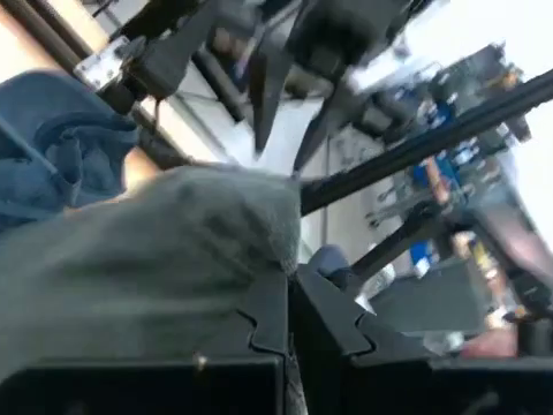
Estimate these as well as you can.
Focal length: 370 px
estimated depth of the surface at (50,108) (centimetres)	53
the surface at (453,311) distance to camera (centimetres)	179
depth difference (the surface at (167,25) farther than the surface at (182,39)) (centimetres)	32
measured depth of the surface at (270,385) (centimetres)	4
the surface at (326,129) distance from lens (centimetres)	31
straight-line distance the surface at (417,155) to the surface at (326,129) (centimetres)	38
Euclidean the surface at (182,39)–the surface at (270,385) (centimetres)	65
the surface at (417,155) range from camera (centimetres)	64
